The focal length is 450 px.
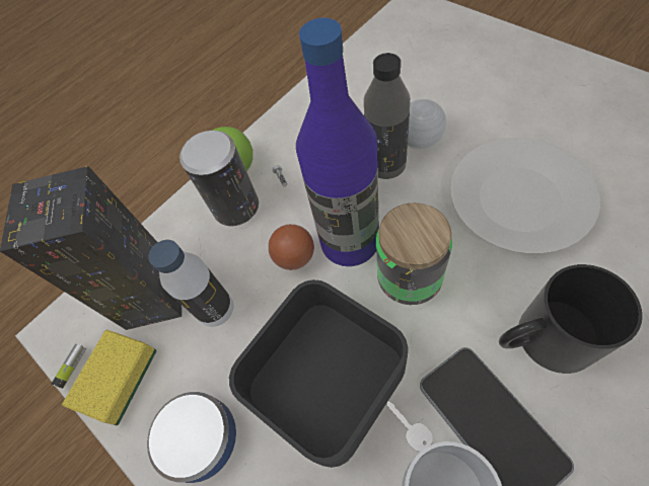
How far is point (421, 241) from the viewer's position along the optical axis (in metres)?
0.440

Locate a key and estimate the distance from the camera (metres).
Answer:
(414,431), 0.454 metres

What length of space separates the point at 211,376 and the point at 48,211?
24.5 centimetres

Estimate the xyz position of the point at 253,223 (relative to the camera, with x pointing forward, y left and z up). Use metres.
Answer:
(0.606, 0.097, 0.027)

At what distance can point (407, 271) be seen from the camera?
44.6 centimetres

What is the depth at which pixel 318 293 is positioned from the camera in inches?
19.68

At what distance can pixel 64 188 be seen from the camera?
0.394m

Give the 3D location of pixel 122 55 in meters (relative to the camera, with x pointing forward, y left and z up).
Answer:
(2.084, 0.945, 0.879)

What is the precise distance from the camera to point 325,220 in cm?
47.2

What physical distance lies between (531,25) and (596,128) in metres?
1.522

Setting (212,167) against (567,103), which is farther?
(567,103)

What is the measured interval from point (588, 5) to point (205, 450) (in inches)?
87.94

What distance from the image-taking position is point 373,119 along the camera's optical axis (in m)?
0.525

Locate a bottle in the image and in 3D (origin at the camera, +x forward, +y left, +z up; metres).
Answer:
(337, 152), at (0.382, -0.011, 0.078)

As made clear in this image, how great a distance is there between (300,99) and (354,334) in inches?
15.57

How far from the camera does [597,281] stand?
1.433 feet

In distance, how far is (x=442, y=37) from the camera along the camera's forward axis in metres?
0.741

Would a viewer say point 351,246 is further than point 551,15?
No

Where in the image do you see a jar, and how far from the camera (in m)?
(413, 252), 0.436 m

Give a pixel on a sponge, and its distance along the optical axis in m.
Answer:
[110, 378], 0.492 m

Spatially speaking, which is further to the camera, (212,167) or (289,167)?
(289,167)
